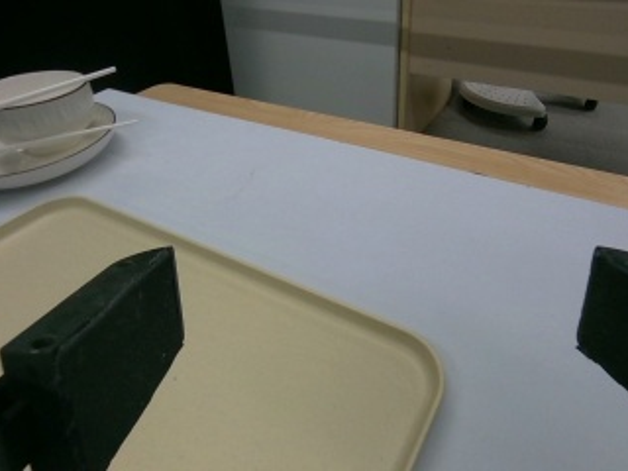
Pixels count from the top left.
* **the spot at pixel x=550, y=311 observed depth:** 27 centimeters
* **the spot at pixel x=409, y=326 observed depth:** 27 centimeters
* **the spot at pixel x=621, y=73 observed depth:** 107 centimeters
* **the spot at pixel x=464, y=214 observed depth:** 35 centimeters
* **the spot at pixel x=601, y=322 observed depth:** 8 centimeters
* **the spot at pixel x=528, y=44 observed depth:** 115 centimeters
